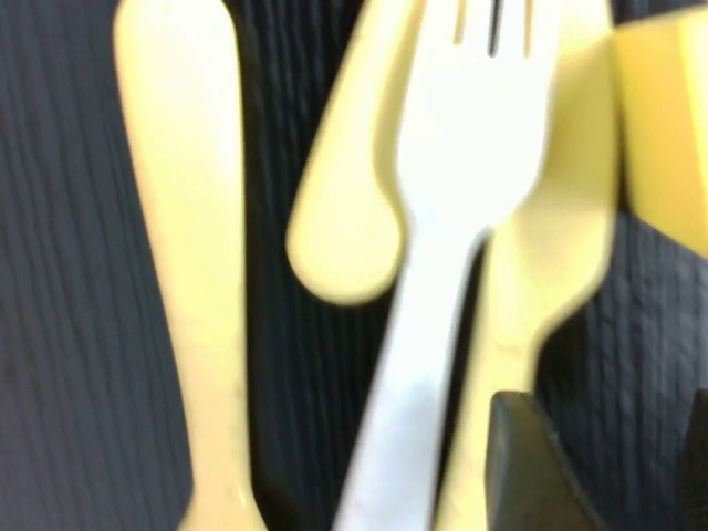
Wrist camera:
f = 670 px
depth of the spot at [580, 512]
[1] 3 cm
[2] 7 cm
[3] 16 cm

2

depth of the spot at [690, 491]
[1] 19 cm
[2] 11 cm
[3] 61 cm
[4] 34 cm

2

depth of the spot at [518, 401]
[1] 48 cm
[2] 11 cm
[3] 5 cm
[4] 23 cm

2

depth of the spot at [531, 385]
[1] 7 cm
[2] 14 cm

2

